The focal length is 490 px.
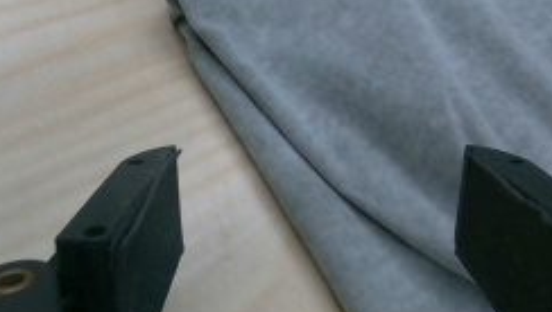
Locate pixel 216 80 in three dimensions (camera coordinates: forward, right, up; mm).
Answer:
(163, -20, 25)

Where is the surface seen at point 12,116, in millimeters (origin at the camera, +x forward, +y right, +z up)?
(142, -76, 12)

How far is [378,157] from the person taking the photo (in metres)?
0.158

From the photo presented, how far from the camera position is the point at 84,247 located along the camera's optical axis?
6.7 cm

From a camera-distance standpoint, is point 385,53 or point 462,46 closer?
point 385,53

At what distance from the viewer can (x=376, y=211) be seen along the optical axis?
5.83 inches

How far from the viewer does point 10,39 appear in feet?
0.504

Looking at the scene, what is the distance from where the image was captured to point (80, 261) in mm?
68

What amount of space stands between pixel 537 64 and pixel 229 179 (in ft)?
0.432

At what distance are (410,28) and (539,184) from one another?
0.105m

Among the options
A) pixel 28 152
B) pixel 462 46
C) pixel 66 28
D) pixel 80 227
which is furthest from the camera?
pixel 462 46

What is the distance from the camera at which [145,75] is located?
0.532ft

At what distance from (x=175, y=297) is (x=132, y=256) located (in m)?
0.062

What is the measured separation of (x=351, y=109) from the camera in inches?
6.35

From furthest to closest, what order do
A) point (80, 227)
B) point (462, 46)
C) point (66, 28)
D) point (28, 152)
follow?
point (462, 46) > point (66, 28) > point (28, 152) > point (80, 227)

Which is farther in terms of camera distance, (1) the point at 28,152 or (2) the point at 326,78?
(2) the point at 326,78

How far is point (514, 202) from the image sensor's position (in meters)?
0.080

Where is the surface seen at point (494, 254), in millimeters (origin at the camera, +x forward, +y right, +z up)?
(87, 39, -17)

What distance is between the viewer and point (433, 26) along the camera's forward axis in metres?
0.186

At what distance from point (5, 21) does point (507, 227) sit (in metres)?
0.156

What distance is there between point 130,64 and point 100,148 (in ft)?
0.108

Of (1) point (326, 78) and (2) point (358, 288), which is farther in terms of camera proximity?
(1) point (326, 78)

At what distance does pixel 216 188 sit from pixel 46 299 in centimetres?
8.8
